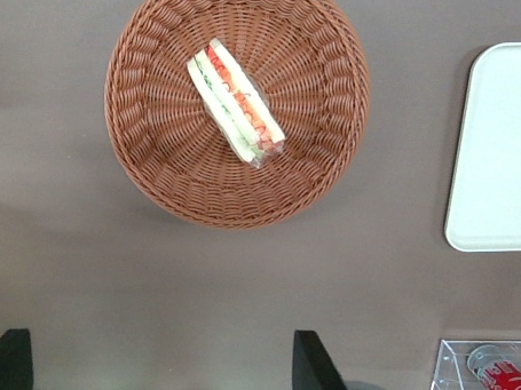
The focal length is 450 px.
how much do we translate the arm in the plane perpendicular to the gripper's axis to target the basket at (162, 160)
I need it in centimeters. -> Left by 3.2 cm, up by 2.9 cm.
If the end effector travels 60 cm straight along where it's pointed, does it stop short of the basket? -> No.
what's the forward distance to the sandwich from the fingertips along the gripper's pointing direction
I need it in centimeters. -> 31.0 cm.
Gripper-frame vertical error to the sandwich (centimeters)? -> Up by 9.7 cm.
